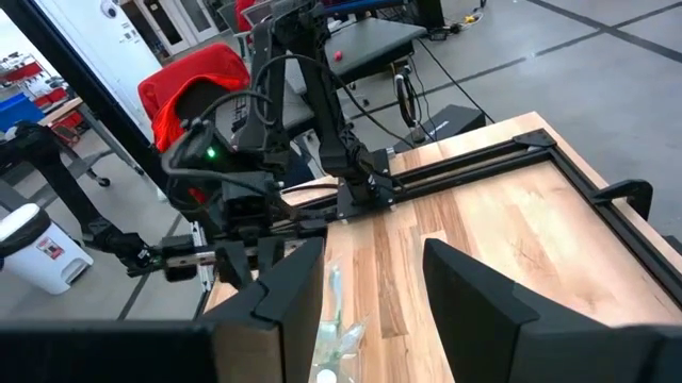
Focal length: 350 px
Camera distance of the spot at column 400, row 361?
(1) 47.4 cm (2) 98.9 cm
(1)
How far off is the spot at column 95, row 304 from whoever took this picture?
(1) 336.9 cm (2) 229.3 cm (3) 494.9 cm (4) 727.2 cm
(2)
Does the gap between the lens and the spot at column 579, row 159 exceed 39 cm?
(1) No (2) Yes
(2)
